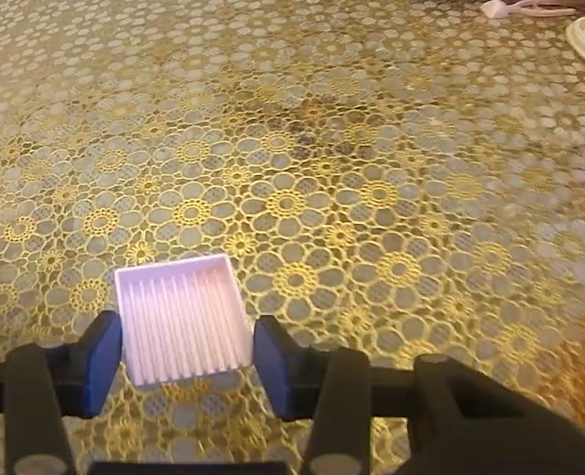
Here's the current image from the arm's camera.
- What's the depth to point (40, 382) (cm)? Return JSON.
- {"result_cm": 7.4}
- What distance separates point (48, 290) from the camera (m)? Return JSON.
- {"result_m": 0.226}
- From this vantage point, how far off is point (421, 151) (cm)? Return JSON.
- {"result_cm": 27.8}
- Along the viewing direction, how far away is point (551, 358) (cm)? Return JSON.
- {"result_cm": 20.2}
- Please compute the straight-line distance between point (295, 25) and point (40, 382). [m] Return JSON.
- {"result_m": 0.347}
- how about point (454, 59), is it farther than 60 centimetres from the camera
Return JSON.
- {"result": false}
